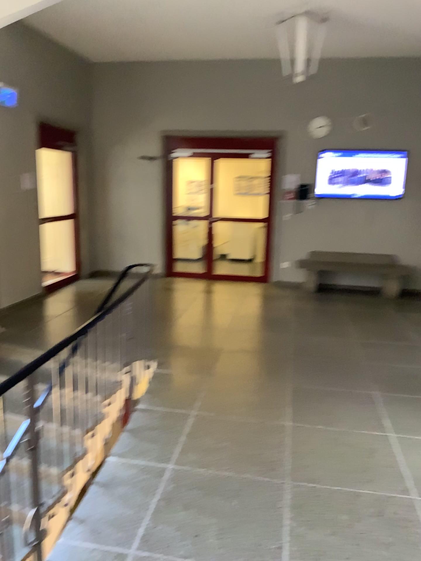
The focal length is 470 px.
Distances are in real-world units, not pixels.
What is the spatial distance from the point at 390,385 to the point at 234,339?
162 centimetres

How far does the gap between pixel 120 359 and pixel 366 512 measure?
8.76ft

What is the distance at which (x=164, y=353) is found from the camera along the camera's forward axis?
4.48 metres

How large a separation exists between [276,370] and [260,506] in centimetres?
180

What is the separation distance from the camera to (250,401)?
140 inches

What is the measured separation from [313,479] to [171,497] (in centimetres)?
80

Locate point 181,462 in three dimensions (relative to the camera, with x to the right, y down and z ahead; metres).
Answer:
(-0.16, 1.11, 2.75)

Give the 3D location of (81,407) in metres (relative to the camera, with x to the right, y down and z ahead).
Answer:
(-1.09, 1.14, 3.97)

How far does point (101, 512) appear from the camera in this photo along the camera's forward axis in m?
2.32

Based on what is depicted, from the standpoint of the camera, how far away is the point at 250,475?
8.67ft

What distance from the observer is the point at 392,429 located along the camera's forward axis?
10.4ft

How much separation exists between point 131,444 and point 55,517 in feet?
2.96

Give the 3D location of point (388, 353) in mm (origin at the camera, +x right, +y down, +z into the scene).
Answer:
(1756, 773, 4594)

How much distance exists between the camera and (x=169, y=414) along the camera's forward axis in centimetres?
331

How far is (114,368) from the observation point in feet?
14.2

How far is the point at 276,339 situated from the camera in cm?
491

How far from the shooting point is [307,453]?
9.42 feet
